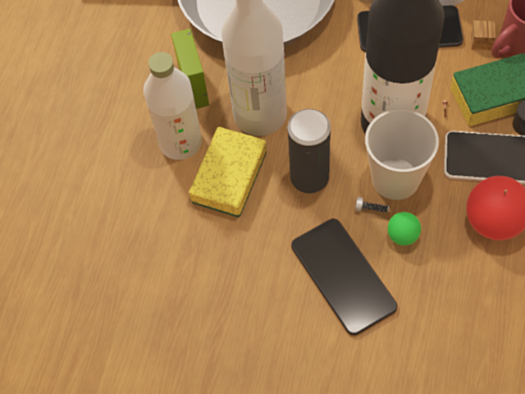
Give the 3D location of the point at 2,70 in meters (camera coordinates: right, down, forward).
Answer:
(-0.384, -0.187, 1.377)

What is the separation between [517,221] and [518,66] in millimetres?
251

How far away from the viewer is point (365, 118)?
1262 millimetres

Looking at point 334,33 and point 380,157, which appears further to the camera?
point 334,33

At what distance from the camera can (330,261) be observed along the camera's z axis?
119.9 centimetres

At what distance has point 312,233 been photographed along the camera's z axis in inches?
47.99

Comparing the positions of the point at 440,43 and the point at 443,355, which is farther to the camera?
the point at 440,43

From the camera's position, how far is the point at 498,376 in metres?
1.127

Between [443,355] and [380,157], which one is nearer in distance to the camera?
[443,355]

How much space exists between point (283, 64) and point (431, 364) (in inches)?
16.53

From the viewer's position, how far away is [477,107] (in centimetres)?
126.1

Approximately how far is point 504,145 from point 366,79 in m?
0.223

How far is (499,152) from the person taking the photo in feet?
4.137

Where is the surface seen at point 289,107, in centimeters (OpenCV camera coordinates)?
(3.9, -12.6, 132.1)

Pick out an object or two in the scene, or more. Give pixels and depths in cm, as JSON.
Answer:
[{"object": "phone", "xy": [344, 277], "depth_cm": 118.8}, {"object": "ball", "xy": [404, 228], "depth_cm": 118.0}]

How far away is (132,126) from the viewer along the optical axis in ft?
4.329

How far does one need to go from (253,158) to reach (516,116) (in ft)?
1.180

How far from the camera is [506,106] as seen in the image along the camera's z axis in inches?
50.01
